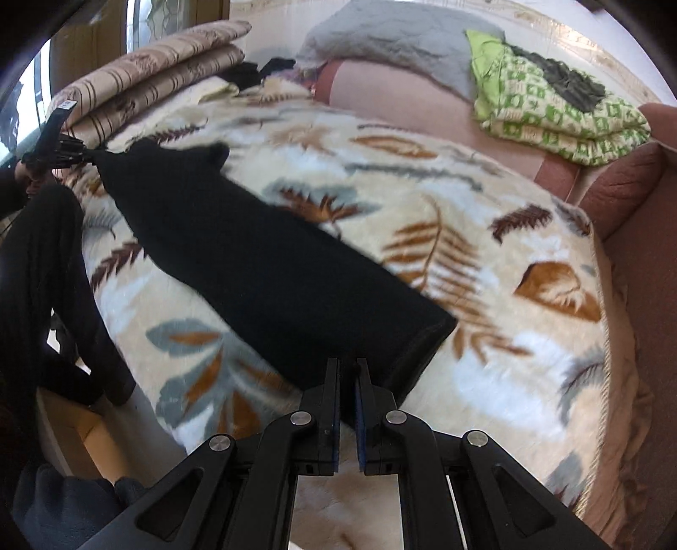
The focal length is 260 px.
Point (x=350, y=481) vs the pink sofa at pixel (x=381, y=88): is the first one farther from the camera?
No.

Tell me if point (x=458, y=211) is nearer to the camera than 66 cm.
Yes.

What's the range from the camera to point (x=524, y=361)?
Point (x=524, y=361) sits about 16.4 cm away.

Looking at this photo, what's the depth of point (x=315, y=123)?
Close to 43.8 cm.

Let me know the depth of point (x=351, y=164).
About 32.8 cm.

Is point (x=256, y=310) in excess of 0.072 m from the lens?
Yes.

